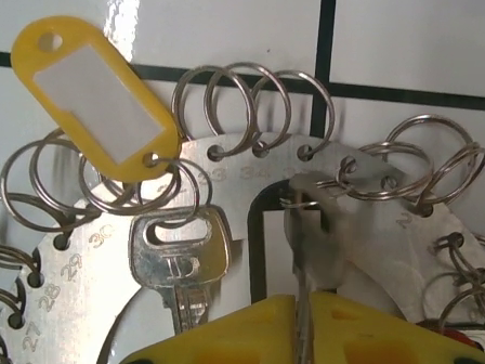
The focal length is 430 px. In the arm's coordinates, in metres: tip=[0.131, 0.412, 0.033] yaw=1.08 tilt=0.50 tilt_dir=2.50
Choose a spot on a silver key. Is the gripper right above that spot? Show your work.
Silver key: at (181, 257)
Going straight down, the gripper lands at: (298, 297)
Gap right in the picture ≈ -0.029 m
Gap up in the picture ≈ 0.010 m
Picture right, in the arm's axes = (cos(yaw), sin(yaw)) = (cos(1.08), sin(1.08)) = (0.471, 0.882)
Picture up, in the arm's axes = (-sin(yaw), cos(yaw)) = (-0.882, 0.471)
Move = gap right × picture right + gap up × picture up = -0.029 × (0.471, 0.882) + 0.010 × (-0.882, 0.471) = (-0.022, -0.021) m
Target = tip + move = (0.131, 0.412) + (-0.022, -0.021) = (0.109, 0.391) m
Length of the move = √((-0.022)² + (-0.021)²) = 0.030 m
Lined up (within 0.02 m)? 0.030 ≥ 0.02, so no
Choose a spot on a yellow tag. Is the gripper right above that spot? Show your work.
Yellow tag: at (94, 101)
Going straight down, the gripper lands at: (298, 297)
Gap right in the picture ≈ -0.050 m
Gap up in the picture ≈ 0.051 m
Picture right, in the arm's axes = (cos(yaw), sin(yaw)) = (cos(1.08), sin(1.08)) = (0.471, 0.882)
Picture up, in the arm's axes = (-sin(yaw), cos(yaw)) = (-0.882, 0.471)
Move = gap right × picture right + gap up × picture up = -0.050 × (0.471, 0.882) + 0.051 × (-0.882, 0.471) = (-0.069, -0.020) m
Target = tip + move = (0.131, 0.412) + (-0.069, -0.020) = (0.062, 0.392) m
Length of the move = √((-0.069)² + (-0.020)²) = 0.072 m
Lined up (within 0.02 m)? 0.072 ≥ 0.02, so no
